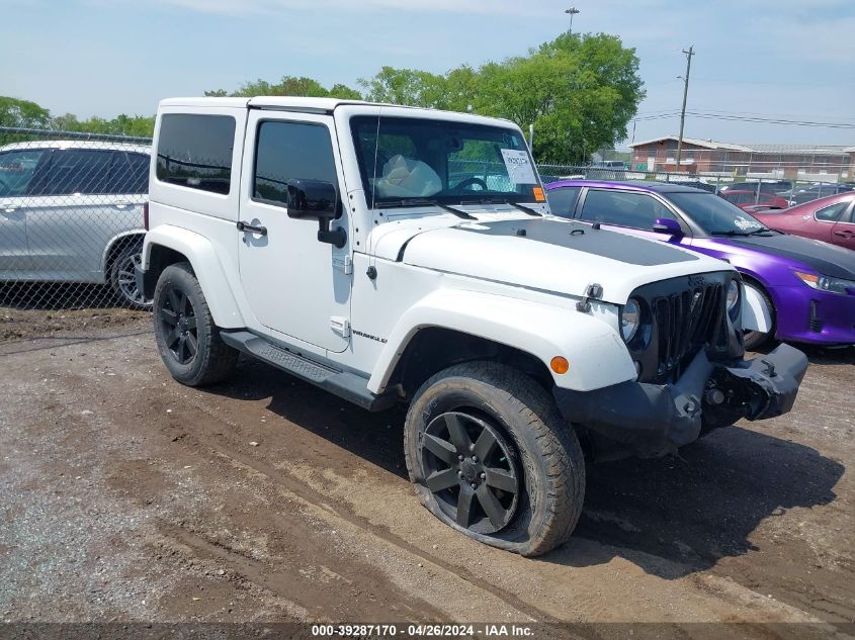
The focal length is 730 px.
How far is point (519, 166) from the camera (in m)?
5.023
